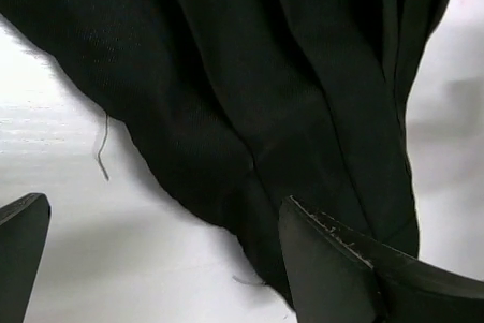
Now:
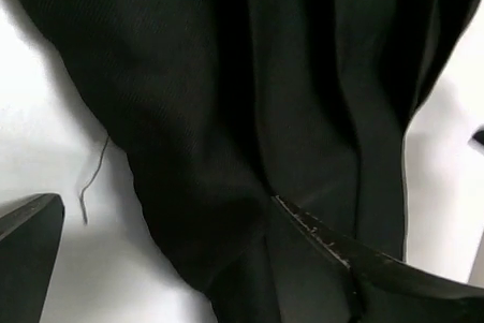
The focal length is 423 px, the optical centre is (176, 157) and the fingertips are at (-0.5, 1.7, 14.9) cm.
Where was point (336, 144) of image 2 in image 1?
[300, 85]
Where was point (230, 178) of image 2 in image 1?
[204, 129]
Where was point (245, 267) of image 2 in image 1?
[246, 199]
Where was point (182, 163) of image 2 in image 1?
[162, 121]
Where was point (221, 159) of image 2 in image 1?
[193, 115]
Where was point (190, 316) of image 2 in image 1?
[220, 247]
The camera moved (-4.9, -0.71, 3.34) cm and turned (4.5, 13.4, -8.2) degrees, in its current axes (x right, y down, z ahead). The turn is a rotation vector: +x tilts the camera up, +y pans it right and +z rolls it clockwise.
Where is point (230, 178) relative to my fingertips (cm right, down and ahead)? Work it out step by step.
Same point in image 1: (204, 129)
Lens distortion: small
Without the rotation = (204, 129) rotated by (-4.5, -13.4, 8.2) degrees = (106, 159)
Shift in x = 106 - 230 = -124 px
Pixels from centre = 106 - 176 = -70 px
Depth = (focal length × move right - pixels from centre × move ahead) / shift = (423 × (-4.9) - (-70) × 3.34) / (-124) = (-2072.7 - (-233.8)) / (-124) = -1838.9 / (-124) = 14.8 cm
Right of the camera = (x - centre x) × depth / focal length = (230 - 176) × 14.8 / 423 = 1.9 cm
Down from the camera = (y - centre y) × depth / focal length = (178 - 157) × 14.8 / 423 = 0.7 cm
Offset = (right, down, depth) - fingertips = (1.9, 0.7, 14.8) - (-0.5, 1.7, 14.9) = (2.4, -1.0, -0.1) cm
Between the fingers? maybe
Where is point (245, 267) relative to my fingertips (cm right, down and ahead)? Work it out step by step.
Same point in image 1: (246, 199)
Lens distortion: small
Without the rotation = (246, 199) rotated by (-4.5, -13.4, 8.2) degrees = (138, 235)
Shift in x = 138 - 245 = -107 px
Pixels from centre = 138 - 176 = -38 px
Depth = (focal length × move right - pixels from centre × move ahead) / shift = (423 × (-4.9) - (-38) × 3.34) / (-107) = (-2072.7 - (-126.92)) / (-107) = -1945.78 / (-107) = 18.2 cm
Right of the camera = (x - centre x) × depth / focal length = (245 - 176) × 18.2 / 423 = 3.0 cm
Down from the camera = (y - centre y) × depth / focal length = (267 - 157) × 18.2 / 423 = 4.7 cm
Offset = (right, down, depth) - fingertips = (3.0, 4.7, 18.2) - (-0.5, 1.7, 14.9) = (3.5, 3.0, 3.3) cm
Between the fingers? no
